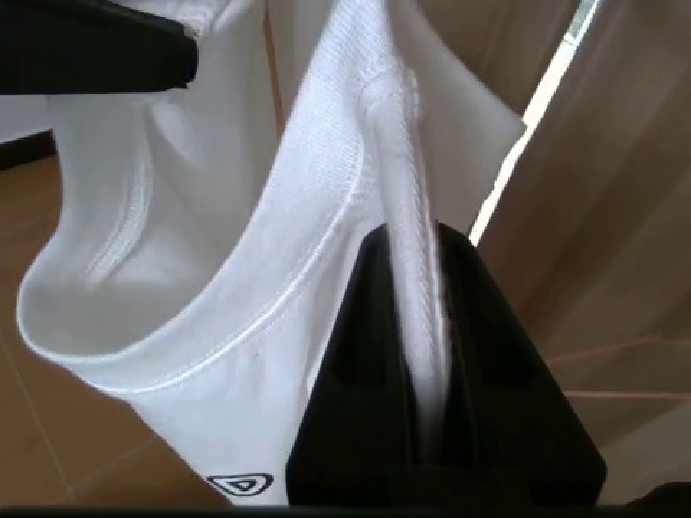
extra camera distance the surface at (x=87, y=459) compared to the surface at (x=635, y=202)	51 centimetres
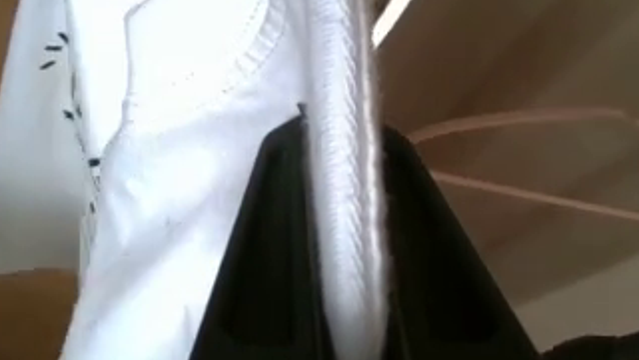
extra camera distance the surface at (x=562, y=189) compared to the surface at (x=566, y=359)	33 centimetres
